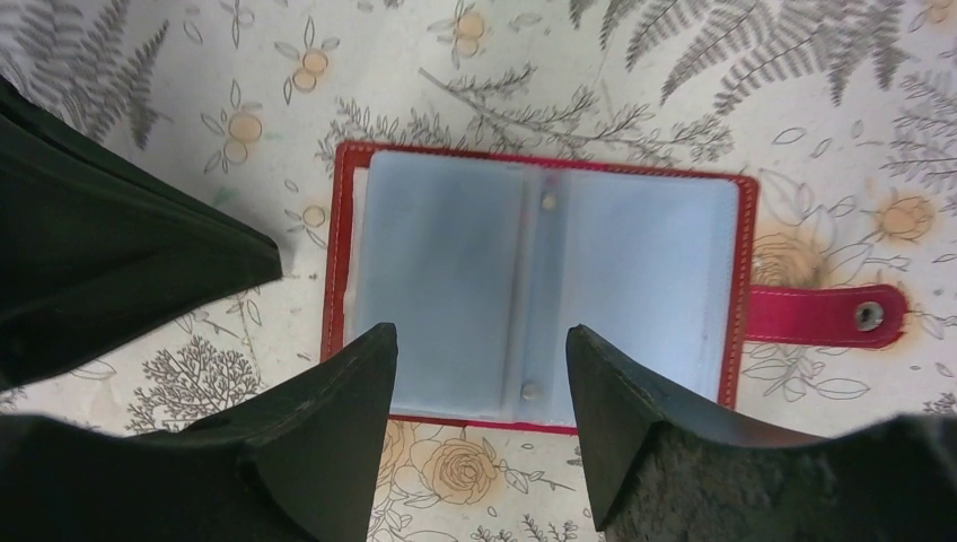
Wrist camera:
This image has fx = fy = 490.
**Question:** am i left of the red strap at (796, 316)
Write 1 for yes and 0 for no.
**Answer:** 1

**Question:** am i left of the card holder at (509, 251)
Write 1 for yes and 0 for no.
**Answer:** 1

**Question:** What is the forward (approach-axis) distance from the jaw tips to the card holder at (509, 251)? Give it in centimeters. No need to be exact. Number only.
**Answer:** 4

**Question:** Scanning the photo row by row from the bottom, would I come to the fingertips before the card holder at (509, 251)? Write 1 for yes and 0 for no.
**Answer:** 1

